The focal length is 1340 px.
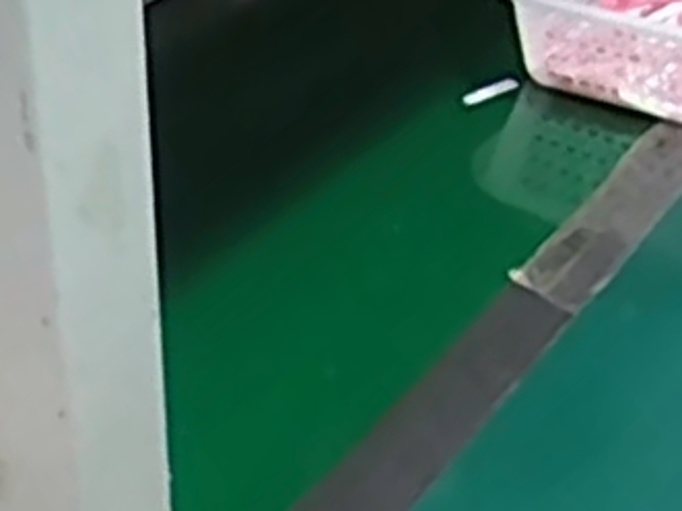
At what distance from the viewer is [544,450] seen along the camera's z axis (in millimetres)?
641

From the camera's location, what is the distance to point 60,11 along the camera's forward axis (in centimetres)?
30.8

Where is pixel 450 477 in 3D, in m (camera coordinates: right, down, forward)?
(0.051, 0.104, 0.623)

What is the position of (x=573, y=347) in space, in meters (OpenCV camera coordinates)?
(0.126, 0.050, 0.719)

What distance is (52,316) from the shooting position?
1.127 ft

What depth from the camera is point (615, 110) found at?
95.6cm

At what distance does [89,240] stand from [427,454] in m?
0.33

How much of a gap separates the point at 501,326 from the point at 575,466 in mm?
124

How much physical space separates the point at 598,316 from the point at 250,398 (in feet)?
0.66

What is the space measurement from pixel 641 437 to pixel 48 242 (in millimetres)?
404

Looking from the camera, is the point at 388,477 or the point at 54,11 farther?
the point at 388,477

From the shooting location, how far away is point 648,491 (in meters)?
0.62

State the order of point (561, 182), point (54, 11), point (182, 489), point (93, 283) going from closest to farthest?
point (54, 11)
point (93, 283)
point (182, 489)
point (561, 182)

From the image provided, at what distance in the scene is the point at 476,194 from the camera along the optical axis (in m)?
1.00

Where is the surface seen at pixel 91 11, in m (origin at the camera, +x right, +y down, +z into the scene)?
(-0.058, -0.057, 0.317)

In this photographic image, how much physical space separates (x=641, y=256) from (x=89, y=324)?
54.5 centimetres

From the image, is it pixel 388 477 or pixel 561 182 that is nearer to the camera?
pixel 388 477

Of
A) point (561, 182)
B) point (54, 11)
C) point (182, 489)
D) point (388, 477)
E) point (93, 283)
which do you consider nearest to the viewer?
point (54, 11)

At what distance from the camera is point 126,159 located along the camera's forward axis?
0.35m

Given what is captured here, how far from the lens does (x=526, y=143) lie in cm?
99.7

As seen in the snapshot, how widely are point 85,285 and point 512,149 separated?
2.261ft

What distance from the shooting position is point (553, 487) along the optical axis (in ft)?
2.05

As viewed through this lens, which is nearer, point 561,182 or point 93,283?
point 93,283
